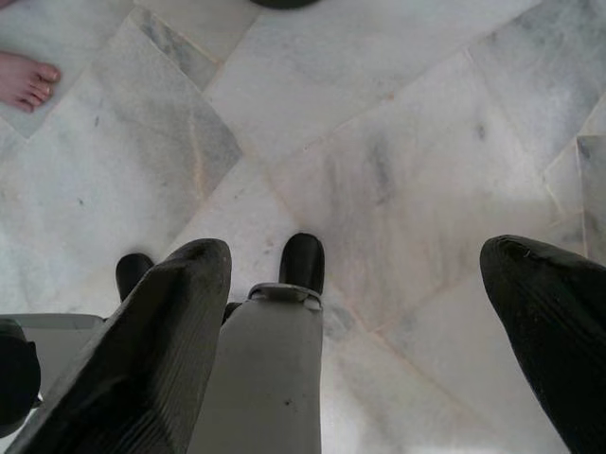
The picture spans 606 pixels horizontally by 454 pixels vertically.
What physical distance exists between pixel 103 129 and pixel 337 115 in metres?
0.408

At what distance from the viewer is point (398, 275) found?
625mm

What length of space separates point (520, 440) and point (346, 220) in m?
0.461

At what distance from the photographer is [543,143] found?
0.612 m

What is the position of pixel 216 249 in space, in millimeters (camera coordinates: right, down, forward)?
(-22, 6, 96)

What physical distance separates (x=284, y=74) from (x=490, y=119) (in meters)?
0.347

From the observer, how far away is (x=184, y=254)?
0.085 m

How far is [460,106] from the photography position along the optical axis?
61.9 cm

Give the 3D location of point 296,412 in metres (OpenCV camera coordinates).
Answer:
(-0.002, 0.070, 0.140)

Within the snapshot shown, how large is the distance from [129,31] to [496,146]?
0.652 meters

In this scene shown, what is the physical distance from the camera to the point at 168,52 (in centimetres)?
65.3

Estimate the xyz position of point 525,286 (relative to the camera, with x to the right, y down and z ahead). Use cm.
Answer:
(4.6, 1.3, 7.9)

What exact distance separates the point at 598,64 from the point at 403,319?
1.686 ft

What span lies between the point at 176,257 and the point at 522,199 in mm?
656

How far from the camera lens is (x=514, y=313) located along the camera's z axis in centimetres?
8.4

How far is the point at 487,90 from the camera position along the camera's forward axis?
61.7 cm

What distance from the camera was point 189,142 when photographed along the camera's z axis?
0.650 m

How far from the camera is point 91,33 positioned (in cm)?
66.7
